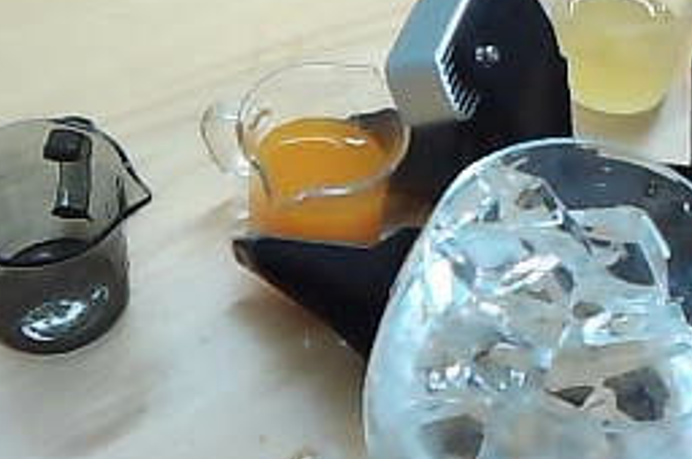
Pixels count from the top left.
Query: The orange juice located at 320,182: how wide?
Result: About 4.7 cm
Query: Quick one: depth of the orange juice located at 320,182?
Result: About 42.8 cm
